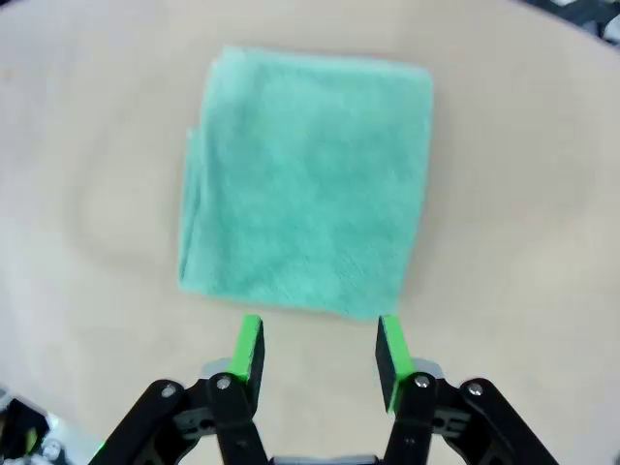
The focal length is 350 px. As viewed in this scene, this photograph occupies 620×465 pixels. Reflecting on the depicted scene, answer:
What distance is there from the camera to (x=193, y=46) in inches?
9.63

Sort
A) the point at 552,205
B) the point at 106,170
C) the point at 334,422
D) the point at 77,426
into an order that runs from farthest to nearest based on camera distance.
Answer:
the point at 77,426 > the point at 334,422 > the point at 106,170 > the point at 552,205

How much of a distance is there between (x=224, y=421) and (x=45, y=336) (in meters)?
0.424

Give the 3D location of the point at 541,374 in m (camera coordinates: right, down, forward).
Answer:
(0.243, 0.142, 0.297)

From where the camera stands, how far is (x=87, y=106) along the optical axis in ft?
0.867

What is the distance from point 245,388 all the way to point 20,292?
1.387 ft

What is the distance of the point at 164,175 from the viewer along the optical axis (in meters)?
0.276

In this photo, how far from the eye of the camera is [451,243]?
26.9 centimetres

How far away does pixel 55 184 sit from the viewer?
11.36 inches

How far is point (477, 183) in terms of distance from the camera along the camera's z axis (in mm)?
254

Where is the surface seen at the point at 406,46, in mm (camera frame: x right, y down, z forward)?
(72, -146, 232)

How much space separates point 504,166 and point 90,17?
399 mm

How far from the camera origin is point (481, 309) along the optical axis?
28.3 cm

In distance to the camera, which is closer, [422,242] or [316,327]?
[422,242]

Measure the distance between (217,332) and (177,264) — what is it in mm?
73

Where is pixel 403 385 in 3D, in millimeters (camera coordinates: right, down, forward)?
(28, 45, 100)

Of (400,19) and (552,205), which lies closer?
(400,19)

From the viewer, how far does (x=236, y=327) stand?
0.309 meters

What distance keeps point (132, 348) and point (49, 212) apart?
0.562ft

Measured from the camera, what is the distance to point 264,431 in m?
0.344

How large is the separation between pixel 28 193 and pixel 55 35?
174 millimetres

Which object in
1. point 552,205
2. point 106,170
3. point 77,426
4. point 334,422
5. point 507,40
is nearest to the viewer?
point 507,40

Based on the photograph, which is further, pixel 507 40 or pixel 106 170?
pixel 106 170
